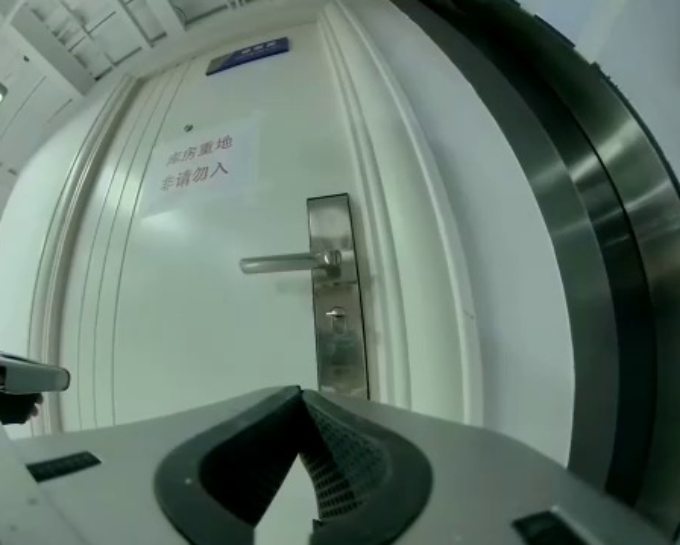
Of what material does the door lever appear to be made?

It appears to be made of silver-coloured metal.

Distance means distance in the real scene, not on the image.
Between point <465, 216> and point <404, 436>, what's the distance? No need to be exact.

Roughly 14 inches

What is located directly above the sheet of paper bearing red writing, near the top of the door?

A small blue sign

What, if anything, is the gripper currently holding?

The gripper is not holding anything.

Distance of point <333, 248> from the lens? No need to be exact.

Roughly 14 inches

When you look at this photo, can you tell me which of the two, point <462, 160> or the handle located at <286, 263>, is positioned farther away from the camera that took it?

Point <462, 160>

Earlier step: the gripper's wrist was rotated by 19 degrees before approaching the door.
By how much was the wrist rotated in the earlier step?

19 degrees

